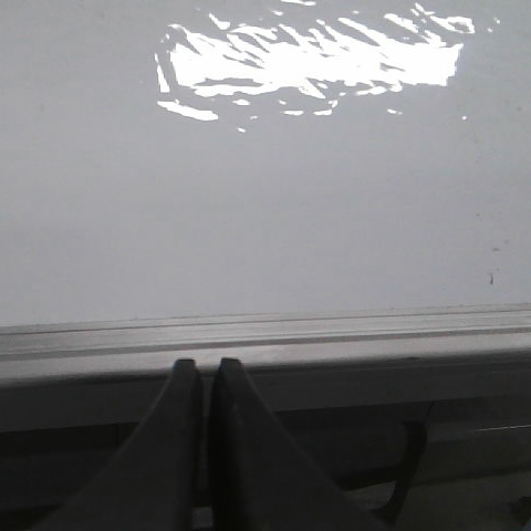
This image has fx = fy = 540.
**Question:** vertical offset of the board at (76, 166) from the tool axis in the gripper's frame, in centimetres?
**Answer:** up 3 cm

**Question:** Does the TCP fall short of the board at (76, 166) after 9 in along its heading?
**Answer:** no

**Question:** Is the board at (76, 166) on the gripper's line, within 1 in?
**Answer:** no

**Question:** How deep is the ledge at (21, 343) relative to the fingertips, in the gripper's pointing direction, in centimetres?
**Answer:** 6 cm

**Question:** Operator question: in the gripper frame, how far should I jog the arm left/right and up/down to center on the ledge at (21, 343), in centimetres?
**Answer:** left 6 cm, down 2 cm

